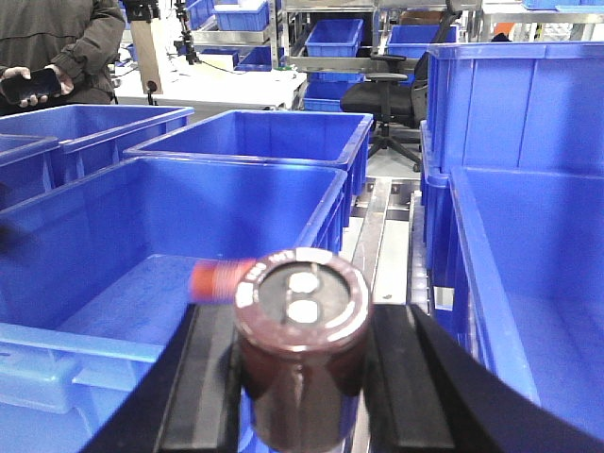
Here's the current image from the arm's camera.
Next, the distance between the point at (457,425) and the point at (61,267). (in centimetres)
55.3 cm

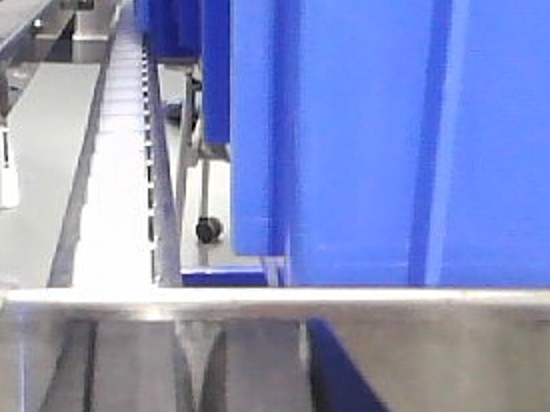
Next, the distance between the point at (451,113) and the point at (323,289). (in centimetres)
4.6 cm

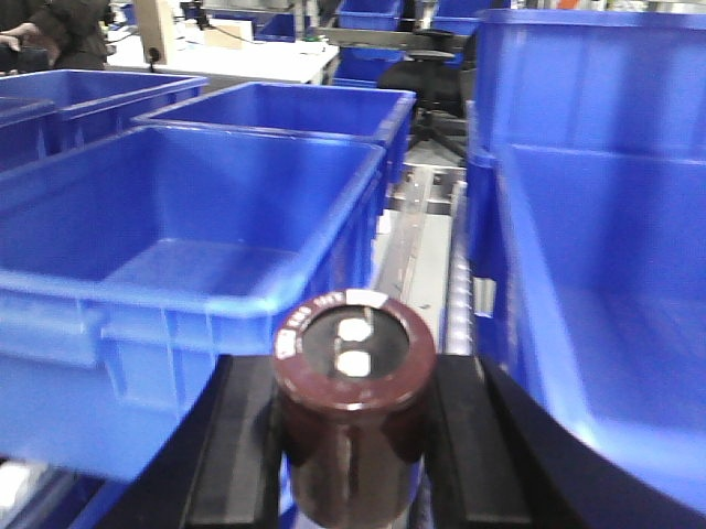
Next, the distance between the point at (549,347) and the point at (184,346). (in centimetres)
19.5 cm

